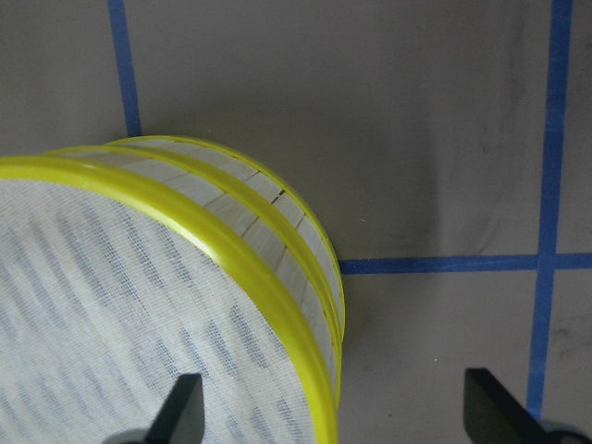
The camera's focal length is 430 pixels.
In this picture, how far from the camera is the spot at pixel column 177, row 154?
About 8.0 in
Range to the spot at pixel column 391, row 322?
About 10.7 in
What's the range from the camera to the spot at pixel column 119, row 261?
About 7.3 in
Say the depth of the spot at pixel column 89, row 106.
About 10.3 in
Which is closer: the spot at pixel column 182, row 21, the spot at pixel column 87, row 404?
The spot at pixel column 87, row 404
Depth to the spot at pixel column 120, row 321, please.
About 7.6 in
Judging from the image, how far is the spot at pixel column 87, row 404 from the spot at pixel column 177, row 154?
About 5.1 in
